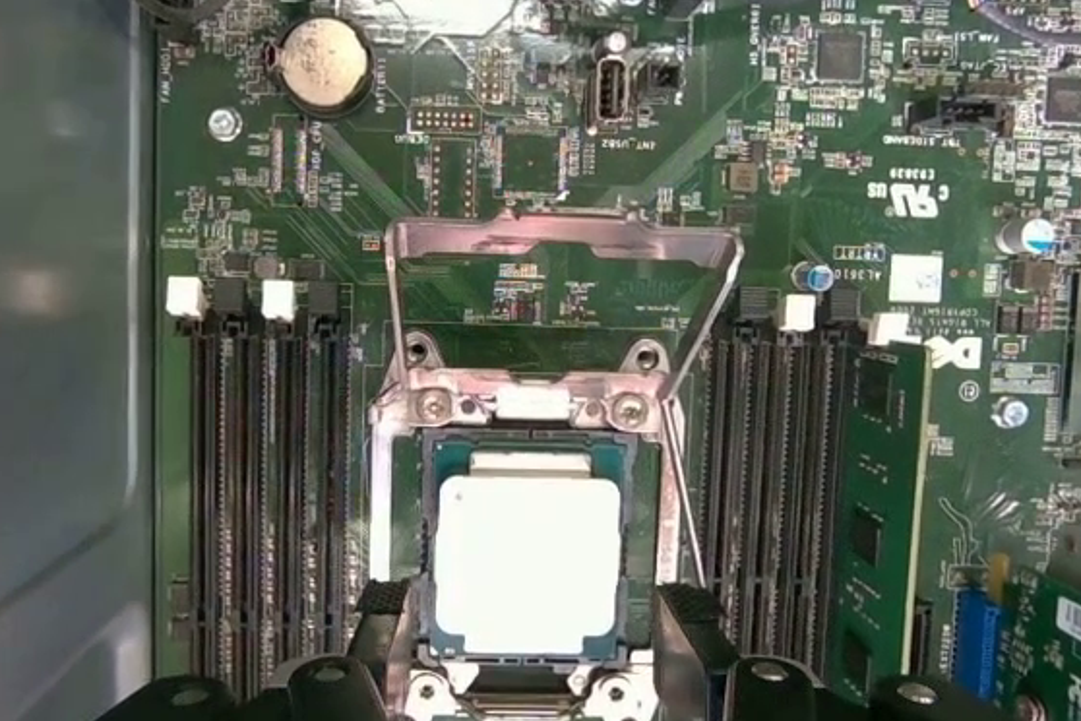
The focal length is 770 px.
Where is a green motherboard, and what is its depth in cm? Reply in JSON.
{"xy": [878, 142], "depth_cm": 18.8}
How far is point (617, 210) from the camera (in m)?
0.19
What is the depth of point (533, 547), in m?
0.18
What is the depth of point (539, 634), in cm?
18.6
